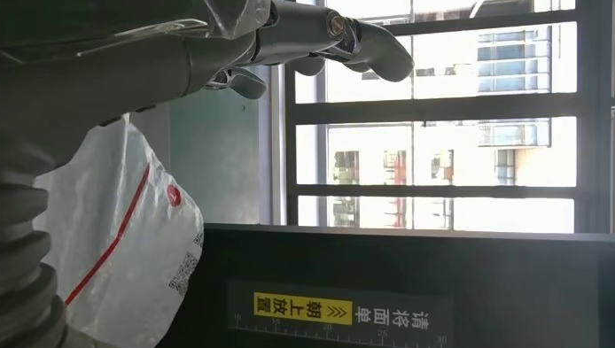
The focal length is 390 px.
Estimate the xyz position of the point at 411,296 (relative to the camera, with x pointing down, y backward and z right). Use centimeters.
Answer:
(10.4, -32.6, 8.8)

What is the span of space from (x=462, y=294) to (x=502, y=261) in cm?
4.2

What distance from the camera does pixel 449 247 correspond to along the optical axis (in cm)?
31.7

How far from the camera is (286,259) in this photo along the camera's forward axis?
1.179ft

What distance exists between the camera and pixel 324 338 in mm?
349

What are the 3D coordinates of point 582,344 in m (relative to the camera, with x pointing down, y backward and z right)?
(0.130, -0.290, 0.210)

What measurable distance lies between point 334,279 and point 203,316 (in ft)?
0.471

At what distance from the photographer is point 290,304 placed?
0.359 m

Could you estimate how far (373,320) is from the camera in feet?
1.101

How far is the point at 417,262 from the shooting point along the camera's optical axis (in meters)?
0.324

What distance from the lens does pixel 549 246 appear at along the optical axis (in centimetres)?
29.7

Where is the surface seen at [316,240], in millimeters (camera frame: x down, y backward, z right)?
(60, -351, 9)

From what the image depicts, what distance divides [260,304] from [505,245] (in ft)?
0.732

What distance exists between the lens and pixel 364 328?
338mm

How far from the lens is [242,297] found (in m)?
0.374
